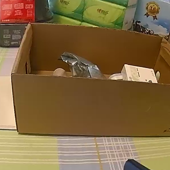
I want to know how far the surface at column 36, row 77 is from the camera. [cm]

Around 28.8 cm

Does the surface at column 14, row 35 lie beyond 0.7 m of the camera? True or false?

False

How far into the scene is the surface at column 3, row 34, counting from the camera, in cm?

Around 57.3 cm

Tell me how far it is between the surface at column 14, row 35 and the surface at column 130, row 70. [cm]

Around 35.4 cm

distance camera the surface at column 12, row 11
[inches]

Around 21.1 in

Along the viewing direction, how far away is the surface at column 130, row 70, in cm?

Around 42.1 cm

